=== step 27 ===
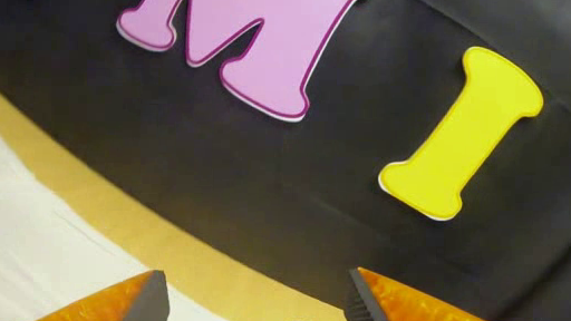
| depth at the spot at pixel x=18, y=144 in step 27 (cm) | 54 |
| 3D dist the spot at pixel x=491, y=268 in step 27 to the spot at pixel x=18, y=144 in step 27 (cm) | 95 |
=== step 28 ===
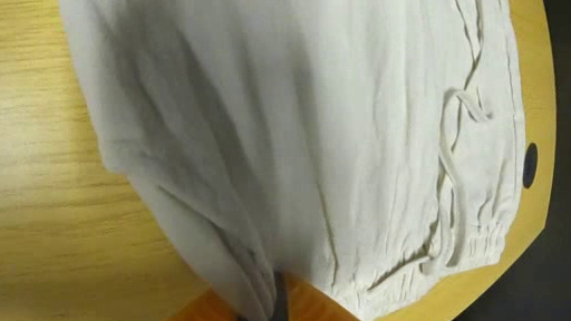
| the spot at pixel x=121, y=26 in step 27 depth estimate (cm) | 50 |
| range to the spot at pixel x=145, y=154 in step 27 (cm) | 60 |
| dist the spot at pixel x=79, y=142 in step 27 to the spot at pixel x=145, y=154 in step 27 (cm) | 15 |
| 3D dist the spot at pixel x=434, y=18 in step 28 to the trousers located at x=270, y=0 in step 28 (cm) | 12 |
